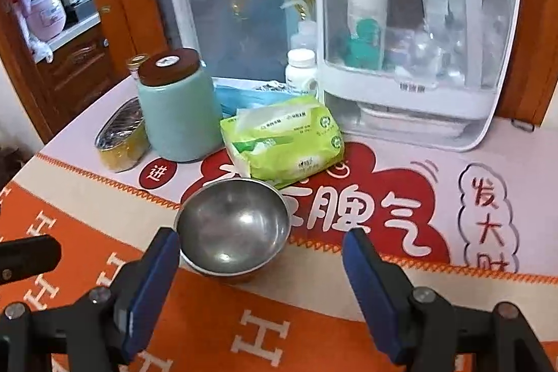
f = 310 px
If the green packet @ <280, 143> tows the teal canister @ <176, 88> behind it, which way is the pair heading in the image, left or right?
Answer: right
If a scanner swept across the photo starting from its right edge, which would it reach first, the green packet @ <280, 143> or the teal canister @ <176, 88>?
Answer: the green packet
